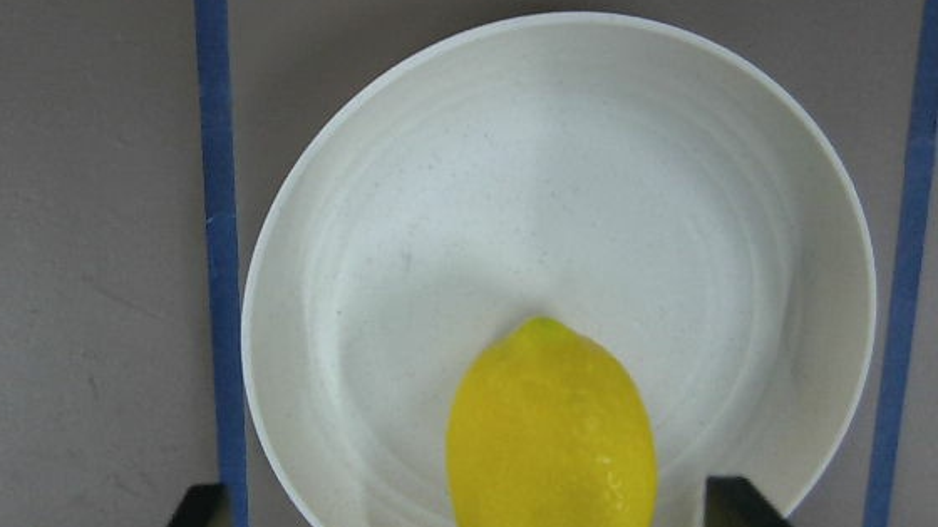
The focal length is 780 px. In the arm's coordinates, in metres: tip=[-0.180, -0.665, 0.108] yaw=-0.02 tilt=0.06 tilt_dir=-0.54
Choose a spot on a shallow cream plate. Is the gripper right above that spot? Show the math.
Shallow cream plate: at (369, 235)
Going straight down, the gripper lands at: (425, 345)
Error right in the picture ≈ -0.018 m
Error up in the picture ≈ 0.040 m
Picture right, in the arm's axes = (cos(yaw), sin(yaw)) = (cos(-0.02), sin(-0.02)) = (1.000, -0.020)
Picture up, in the arm's axes = (-sin(yaw), cos(yaw)) = (0.020, 1.000)
Move = error right · picture right + error up · picture up = -0.018 · (1.000, -0.020) + 0.040 · (0.020, 1.000) = (-0.017, 0.040) m
Target = tip + move = (-0.180, -0.665) + (-0.017, 0.040) = (-0.197, -0.625) m
Distance to move = √((-0.017)² + 0.040²) = 0.043 m
Lined up (within 0.02 m)? 0.043 ≥ 0.02, so no
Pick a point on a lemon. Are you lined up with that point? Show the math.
Lemon: at (553, 464)
Going straight down, the gripper lands at: (425, 345)
Error right in the picture ≈ 0.030 m
Error up in the picture ≈ -0.017 m
Picture right, in the arm's axes = (cos(yaw), sin(yaw)) = (cos(-0.02), sin(-0.02)) = (1.000, -0.020)
Picture up, in the arm's axes = (-sin(yaw), cos(yaw)) = (0.020, 1.000)
Move = error right · picture right + error up · picture up = 0.030 · (1.000, -0.020) + (-0.017) · (0.020, 1.000) = (0.030, -0.018) m
Target = tip + move = (-0.180, -0.665) + (0.030, -0.018) = (-0.150, -0.683) m
Distance to move = √(0.030² + (-0.018)²) = 0.035 m
Lined up (within 0.02 m)? 0.035 ≥ 0.02, so no
